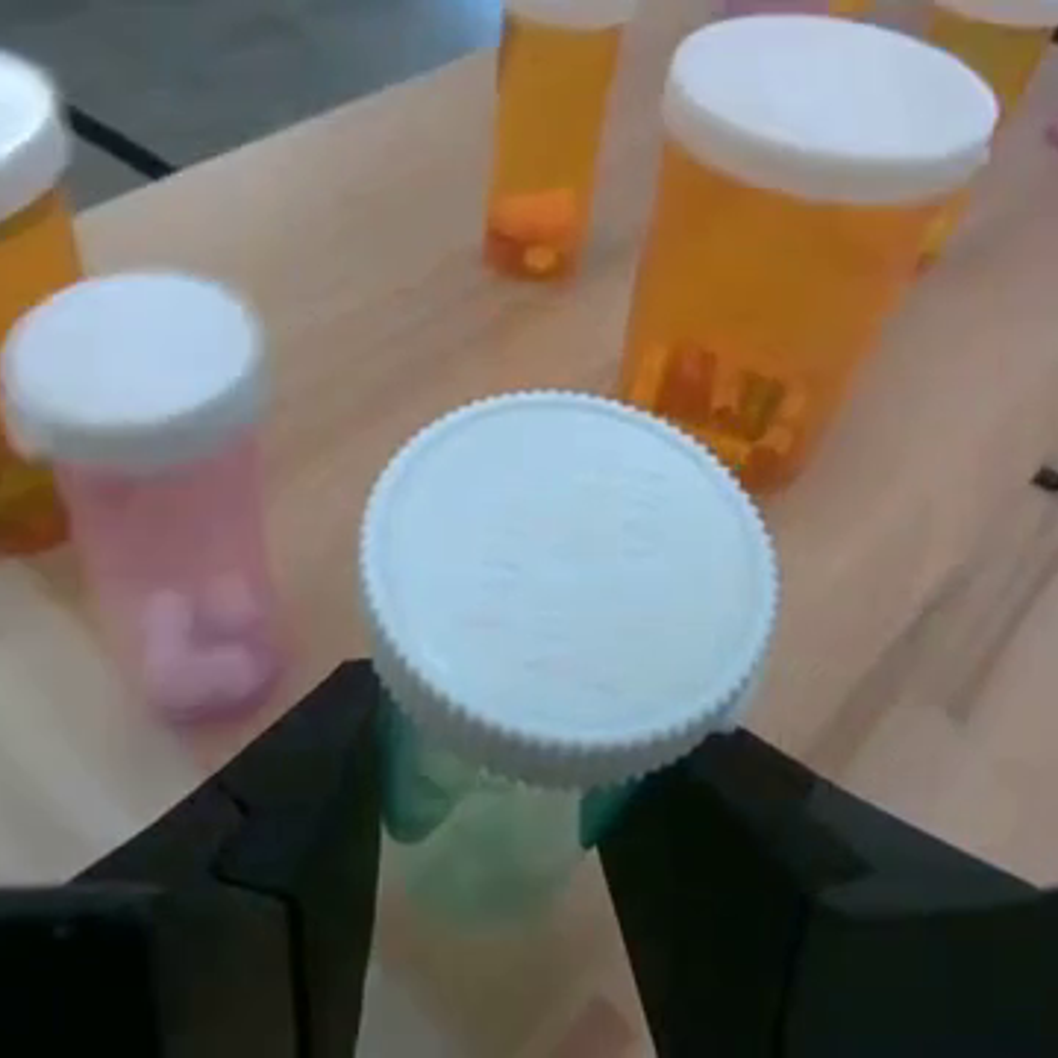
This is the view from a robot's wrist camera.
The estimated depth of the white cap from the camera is 2.8 in.
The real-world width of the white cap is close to 1.3 in.
